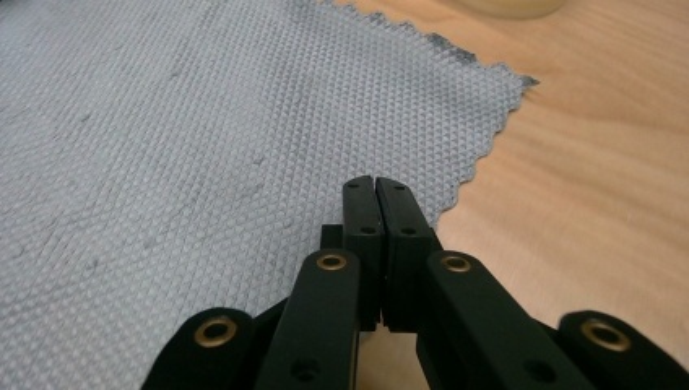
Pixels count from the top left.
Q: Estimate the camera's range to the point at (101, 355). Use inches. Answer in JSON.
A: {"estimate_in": 3.8}
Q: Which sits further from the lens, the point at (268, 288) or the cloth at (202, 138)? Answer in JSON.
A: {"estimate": "cloth at (202, 138)"}
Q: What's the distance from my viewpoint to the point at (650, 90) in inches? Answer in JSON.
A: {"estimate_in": 5.6}
